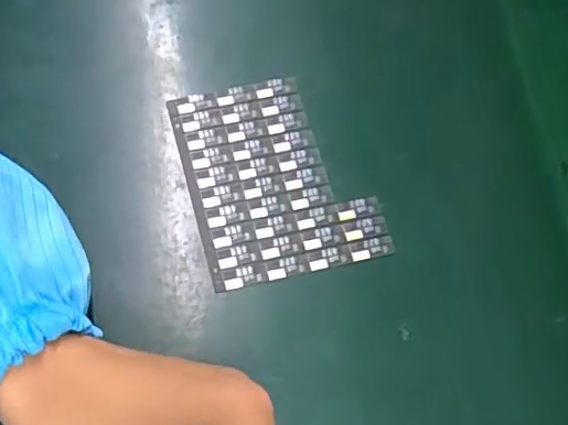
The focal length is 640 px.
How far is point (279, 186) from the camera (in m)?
0.298
